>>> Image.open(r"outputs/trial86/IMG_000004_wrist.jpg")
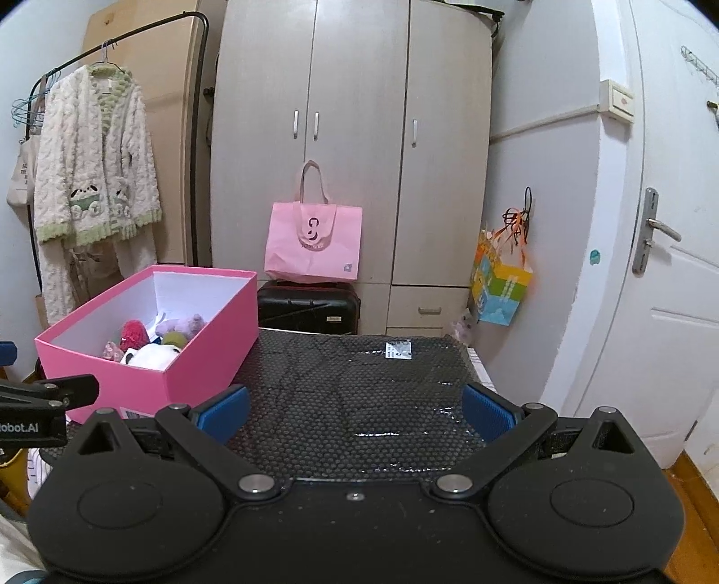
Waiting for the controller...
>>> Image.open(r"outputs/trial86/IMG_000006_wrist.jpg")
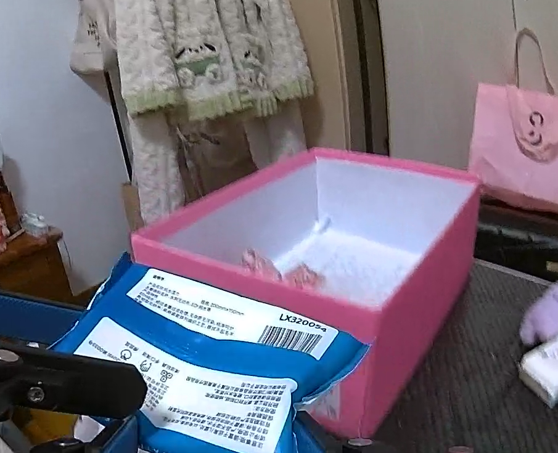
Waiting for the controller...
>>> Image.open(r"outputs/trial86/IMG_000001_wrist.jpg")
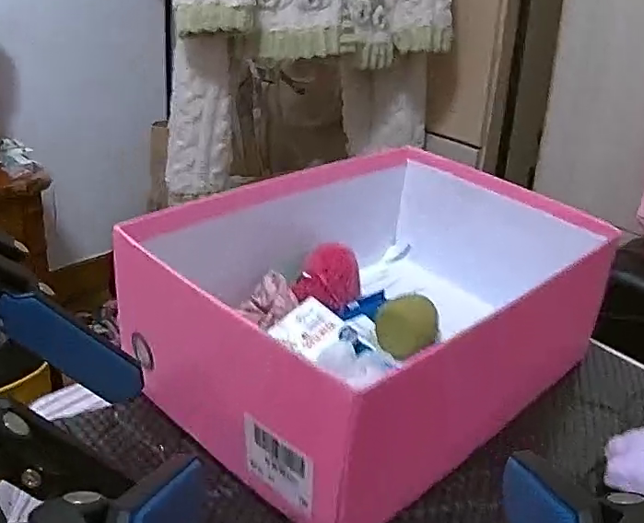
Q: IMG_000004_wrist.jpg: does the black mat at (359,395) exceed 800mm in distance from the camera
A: no
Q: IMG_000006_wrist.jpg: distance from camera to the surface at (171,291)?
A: 194mm
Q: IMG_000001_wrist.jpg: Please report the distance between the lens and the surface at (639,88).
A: 1074mm
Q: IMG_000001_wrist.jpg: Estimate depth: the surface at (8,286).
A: 217mm
